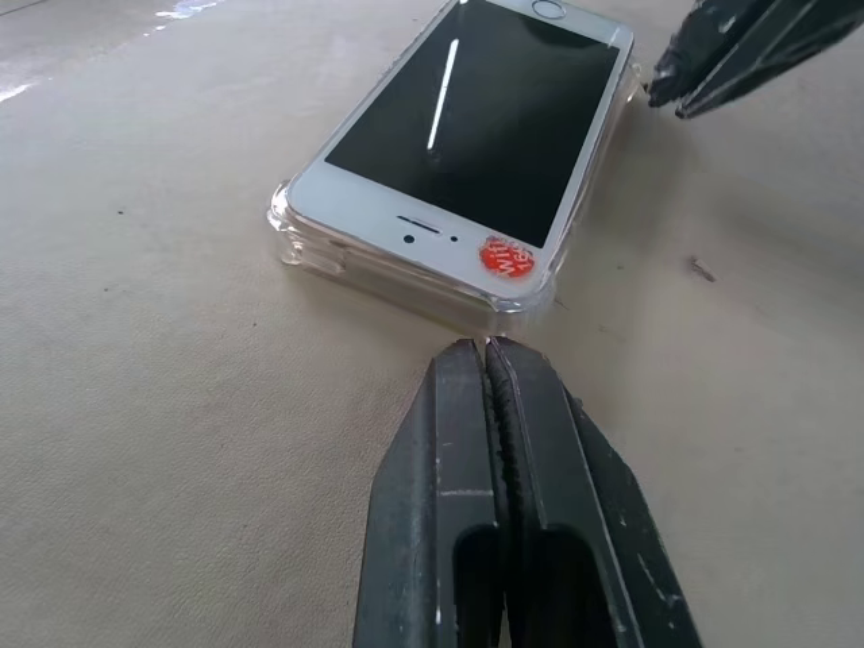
How far should the jaws open to grab the round red sticker in cm?
Answer: about 1.1 centimeters
How far away does the round red sticker sit from the point where this was shot in cm?
Answer: about 10.5 centimeters
